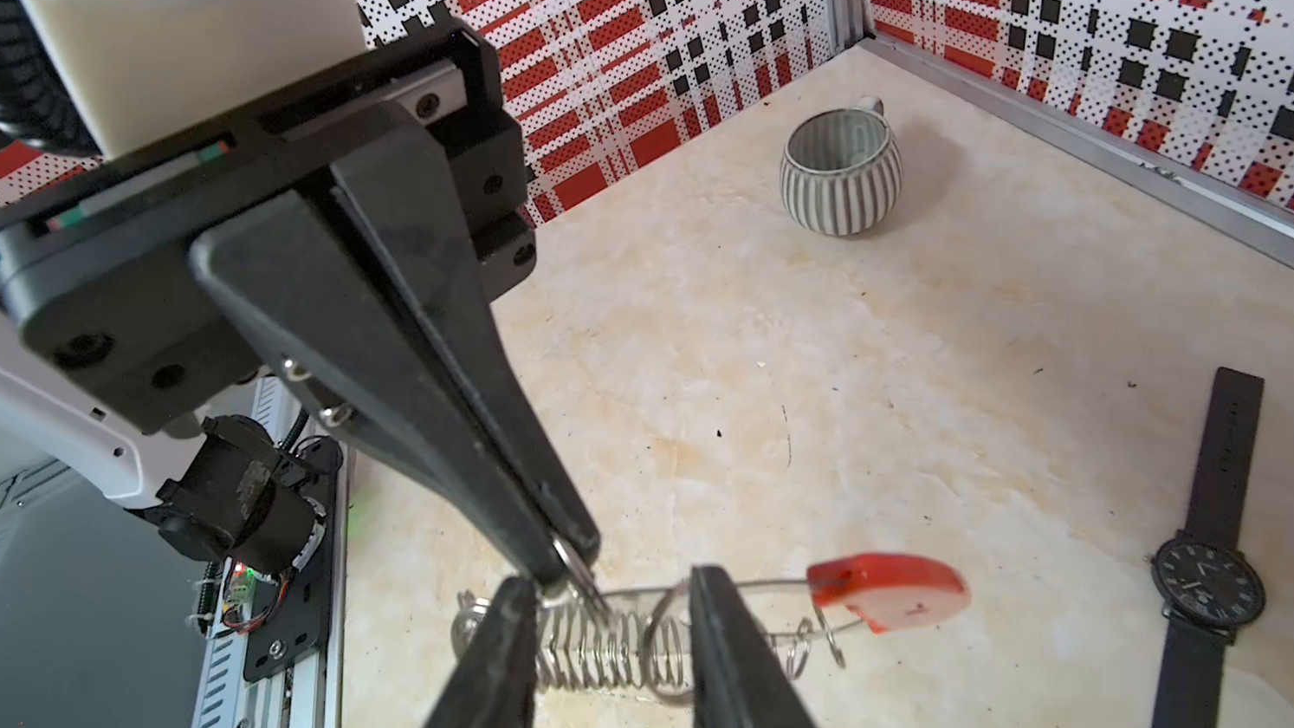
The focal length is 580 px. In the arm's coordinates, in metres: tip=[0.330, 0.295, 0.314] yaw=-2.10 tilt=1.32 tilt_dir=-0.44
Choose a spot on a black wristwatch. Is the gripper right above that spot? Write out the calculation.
Black wristwatch: pixel (1209, 590)
Going straight down, the gripper lands at: (647, 671)
Offset right in the image ≈ 0.224 m
Offset up in the image ≈ 0.089 m
Image right, in the arm's axes = (cos(yaw), sin(yaw)) = (cos(-2.10), sin(-2.10)) = (-0.505, -0.863)
Image up, in the arm's axes = (-sin(yaw), cos(yaw)) = (0.863, -0.505)
Move = offset right × image right + offset up × image up = 0.224 × (-0.505, -0.863) + 0.089 × (0.863, -0.505) = (-0.036, -0.238) m
New position = tip + move = (0.330, 0.295) + (-0.036, -0.238) = (0.294, 0.057) m
Distance to move = √((-0.036)² + (-0.238)²) = 0.241 m
Lined up (within 0.02 m)? 0.241 ≥ 0.02, so no
